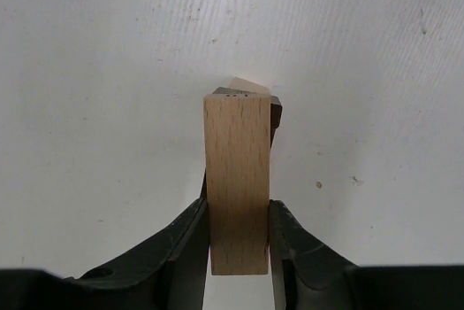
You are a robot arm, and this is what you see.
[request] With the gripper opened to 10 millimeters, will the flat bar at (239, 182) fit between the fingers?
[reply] no
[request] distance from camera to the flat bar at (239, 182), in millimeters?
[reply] approx. 141 millimeters
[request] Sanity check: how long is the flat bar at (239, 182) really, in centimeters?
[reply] approx. 7.8 centimeters
